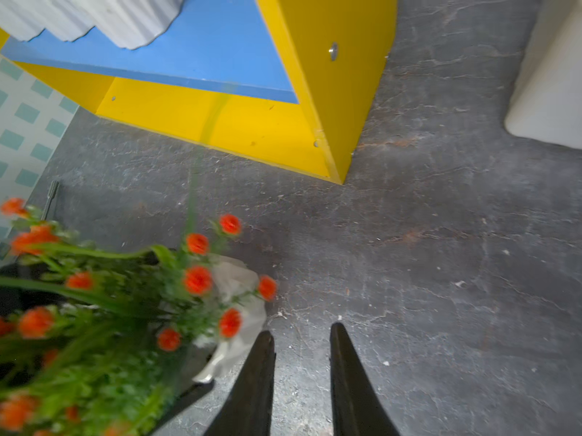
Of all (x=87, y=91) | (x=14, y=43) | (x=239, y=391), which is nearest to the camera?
(x=239, y=391)

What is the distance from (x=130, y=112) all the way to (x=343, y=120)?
1.350 feet

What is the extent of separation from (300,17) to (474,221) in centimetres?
22.3

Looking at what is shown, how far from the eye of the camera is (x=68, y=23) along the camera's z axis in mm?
276

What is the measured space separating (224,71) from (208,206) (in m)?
0.187

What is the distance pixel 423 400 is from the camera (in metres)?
0.208

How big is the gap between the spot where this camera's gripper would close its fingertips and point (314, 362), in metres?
0.171

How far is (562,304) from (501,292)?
0.040 meters

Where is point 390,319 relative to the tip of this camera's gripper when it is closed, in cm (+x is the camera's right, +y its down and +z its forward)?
(9.1, 4.1, 13.5)

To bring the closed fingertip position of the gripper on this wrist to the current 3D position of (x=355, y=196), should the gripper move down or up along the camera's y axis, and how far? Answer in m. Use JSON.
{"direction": "up", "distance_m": 0.071}

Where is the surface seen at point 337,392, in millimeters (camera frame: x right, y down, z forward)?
(15, 51, 78)

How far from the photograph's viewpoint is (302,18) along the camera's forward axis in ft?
0.400

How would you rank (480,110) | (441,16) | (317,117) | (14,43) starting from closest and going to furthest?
1. (317,117)
2. (480,110)
3. (441,16)
4. (14,43)

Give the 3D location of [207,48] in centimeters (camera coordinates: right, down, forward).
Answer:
(-6.9, -13.1, 20.1)

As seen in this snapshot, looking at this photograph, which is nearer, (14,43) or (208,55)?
(208,55)

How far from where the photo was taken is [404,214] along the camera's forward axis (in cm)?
25.1

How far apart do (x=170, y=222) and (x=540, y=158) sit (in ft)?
1.410

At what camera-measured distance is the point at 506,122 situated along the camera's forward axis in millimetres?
227

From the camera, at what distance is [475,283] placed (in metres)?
0.216

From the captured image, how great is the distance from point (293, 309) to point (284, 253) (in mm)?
58

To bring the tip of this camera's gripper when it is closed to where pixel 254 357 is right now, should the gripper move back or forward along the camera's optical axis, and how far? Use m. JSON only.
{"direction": "back", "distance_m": 0.017}

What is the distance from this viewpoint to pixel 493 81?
0.832 feet

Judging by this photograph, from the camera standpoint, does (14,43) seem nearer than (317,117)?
No

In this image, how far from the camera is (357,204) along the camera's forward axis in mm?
269

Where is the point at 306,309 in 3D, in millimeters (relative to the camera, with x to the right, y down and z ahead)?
(16, 89, 259)

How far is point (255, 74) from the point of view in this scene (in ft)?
0.570

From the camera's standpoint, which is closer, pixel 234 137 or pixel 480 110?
pixel 480 110
